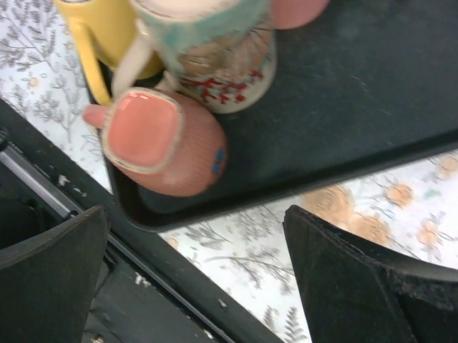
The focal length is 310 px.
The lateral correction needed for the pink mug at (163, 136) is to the left.
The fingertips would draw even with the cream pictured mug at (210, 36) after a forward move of 7.6 cm.
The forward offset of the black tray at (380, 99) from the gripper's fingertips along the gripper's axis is 12.9 cm.
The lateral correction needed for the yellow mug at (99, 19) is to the left.
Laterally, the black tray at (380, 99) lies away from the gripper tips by 15.2 cm right.
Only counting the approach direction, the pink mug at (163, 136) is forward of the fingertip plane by 5.2 cm.
